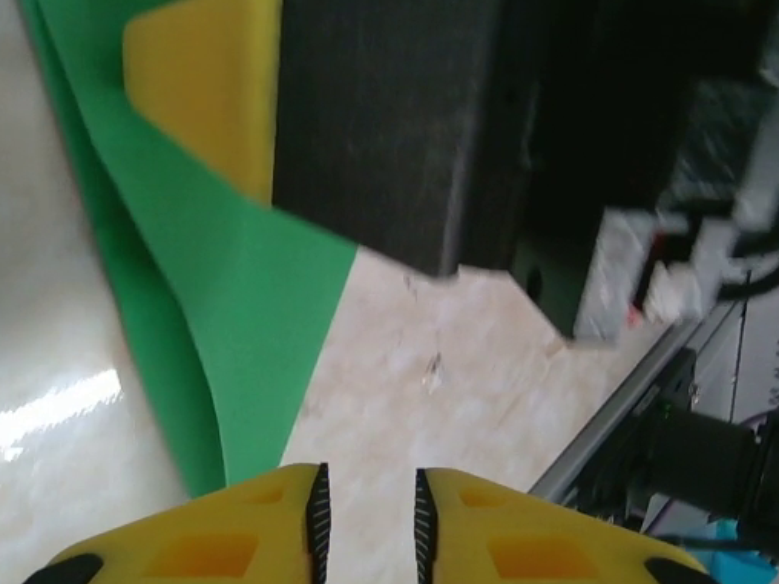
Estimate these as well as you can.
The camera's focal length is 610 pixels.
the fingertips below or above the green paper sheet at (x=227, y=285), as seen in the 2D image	Below.
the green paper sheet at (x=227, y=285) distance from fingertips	73 millimeters.
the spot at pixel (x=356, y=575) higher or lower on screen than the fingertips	Lower.
